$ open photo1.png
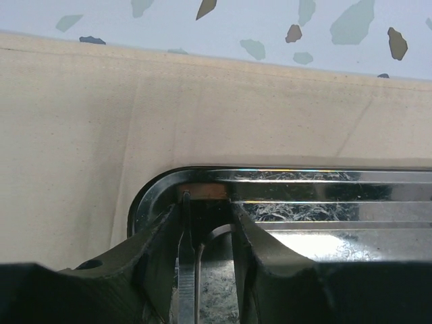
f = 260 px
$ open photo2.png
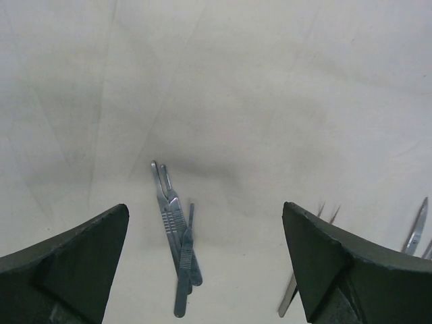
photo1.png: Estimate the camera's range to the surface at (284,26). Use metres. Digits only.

0.15

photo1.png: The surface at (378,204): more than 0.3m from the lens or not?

nope

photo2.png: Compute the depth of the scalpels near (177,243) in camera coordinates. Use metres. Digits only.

0.24

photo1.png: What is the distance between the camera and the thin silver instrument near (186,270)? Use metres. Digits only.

0.15

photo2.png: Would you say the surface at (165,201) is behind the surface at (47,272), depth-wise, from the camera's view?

yep

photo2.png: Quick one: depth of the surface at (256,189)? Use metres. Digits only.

0.23

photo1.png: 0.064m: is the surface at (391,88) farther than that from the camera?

yep

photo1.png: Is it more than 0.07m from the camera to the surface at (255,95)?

yep

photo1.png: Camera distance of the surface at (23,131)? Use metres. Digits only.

0.14

